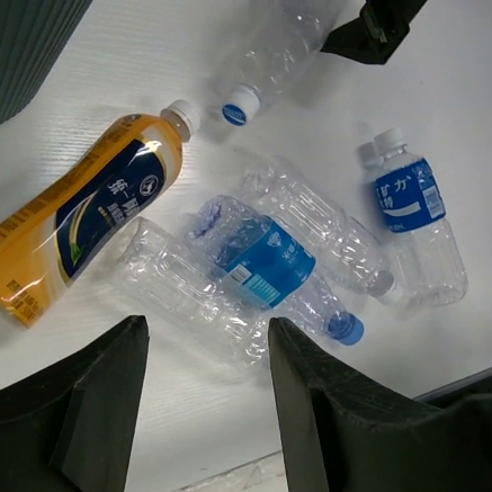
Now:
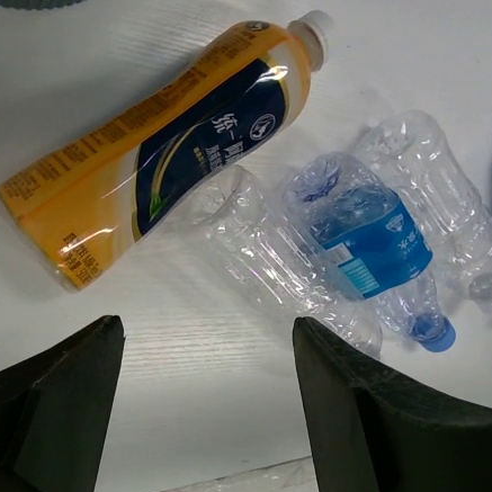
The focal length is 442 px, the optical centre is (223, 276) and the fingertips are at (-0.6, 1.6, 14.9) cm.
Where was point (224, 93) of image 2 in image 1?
[113, 166]
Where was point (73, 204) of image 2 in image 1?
[11, 260]
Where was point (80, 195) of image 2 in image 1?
[16, 253]
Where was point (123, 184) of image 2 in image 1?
[47, 240]
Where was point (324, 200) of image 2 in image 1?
[213, 232]
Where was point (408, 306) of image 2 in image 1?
[314, 308]
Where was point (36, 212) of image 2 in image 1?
out of view
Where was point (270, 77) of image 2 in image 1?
[146, 150]
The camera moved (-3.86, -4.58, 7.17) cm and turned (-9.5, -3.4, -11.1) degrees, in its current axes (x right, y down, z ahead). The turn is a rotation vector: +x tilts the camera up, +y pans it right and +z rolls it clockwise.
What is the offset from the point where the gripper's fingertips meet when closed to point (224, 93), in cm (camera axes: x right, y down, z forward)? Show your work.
Match in image 1: (113, 166)
Lens distortion: small
With the camera's turn undone = (113, 166) rotated by (9.5, 3.4, 11.1) degrees = (166, 68)
Shift in x = 166 − 224 = -58 px
Pixels from centre = 166 − 223 = -57 px
Depth = (focal length × move right − pixels from centre × move ahead) / shift = (442 × (-3.86) − (-57) × 7.17) / (-58) = (-1706.12 − (-408.69)) / (-58) = -1297.43 / (-58) = 22.4 cm
Right of the camera = (x − centre x) × depth / focal length = (224 − 223) × 22.4 / 442 = 0.1 cm
Down from the camera = (y − centre y) × depth / focal length = (93 − 276) × 22.4 / 442 = -9.3 cm
From the fingertips = (right, down, depth) − fingertips = (0.1, -9.3, 22.4) − (-0.6, 1.6, 14.9) = (0.7, -10.9, 7.5) cm
Is that point where the fingertips would close? no
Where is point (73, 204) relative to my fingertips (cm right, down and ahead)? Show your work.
Match in image 1: (11, 260)
Lens distortion: small
With the camera's turn undone = (11, 260) rotated by (9.5, 3.4, 11.1) degrees = (51, 149)
Shift in y = 149 − 204 = -55 px
Pixels from centre = 149 − 276 = -127 px
Depth = (focal length × move down − pixels from centre × move ahead) / shift = (442 × (-4.58) − (-127) × 7.17) / (-55) = (-2024.36 − (-910.59)) / (-55) = -1113.77 / (-55) = 20.3 cm
Right of the camera = (x − centre x) × depth / focal length = (73 − 223) × 20.3 / 442 = -6.9 cm
Down from the camera = (y − centre y) × depth / focal length = (204 − 276) × 20.3 / 442 = -3.3 cm
From the fingertips = (right, down, depth) − fingertips = (-6.9, -3.3, 20.3) − (-0.6, 1.6, 14.9) = (-6.3, -4.9, 5.4) cm
Is that point where the fingertips would close? no
